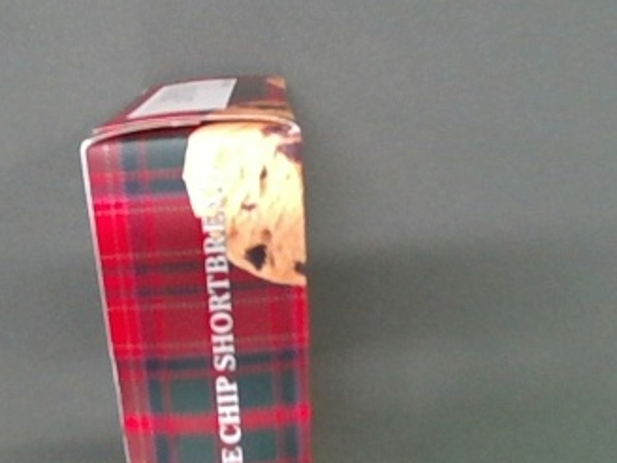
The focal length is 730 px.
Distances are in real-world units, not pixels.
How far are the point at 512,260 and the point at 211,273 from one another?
0.421 ft

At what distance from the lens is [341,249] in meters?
0.235

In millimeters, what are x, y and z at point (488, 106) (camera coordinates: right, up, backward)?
(53, 37, -227)

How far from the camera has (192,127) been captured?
0.139 metres

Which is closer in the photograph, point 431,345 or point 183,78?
point 183,78

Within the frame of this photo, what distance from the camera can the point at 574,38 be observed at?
22.4 centimetres

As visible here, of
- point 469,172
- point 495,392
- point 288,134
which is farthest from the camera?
point 495,392

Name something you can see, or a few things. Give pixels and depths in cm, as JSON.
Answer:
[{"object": "box", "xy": [217, 360], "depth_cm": 15.1}]

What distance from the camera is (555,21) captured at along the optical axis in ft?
0.729

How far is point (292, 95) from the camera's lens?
22.1 centimetres

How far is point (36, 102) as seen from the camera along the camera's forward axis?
21.3 centimetres

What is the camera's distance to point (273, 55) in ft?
0.711

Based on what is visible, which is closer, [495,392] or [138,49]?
[138,49]

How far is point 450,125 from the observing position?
0.227m

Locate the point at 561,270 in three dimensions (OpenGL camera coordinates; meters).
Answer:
(0.081, -0.013, -0.245)

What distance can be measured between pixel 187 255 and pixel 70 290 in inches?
4.07

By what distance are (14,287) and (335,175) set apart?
0.360 ft

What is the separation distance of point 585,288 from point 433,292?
0.163ft
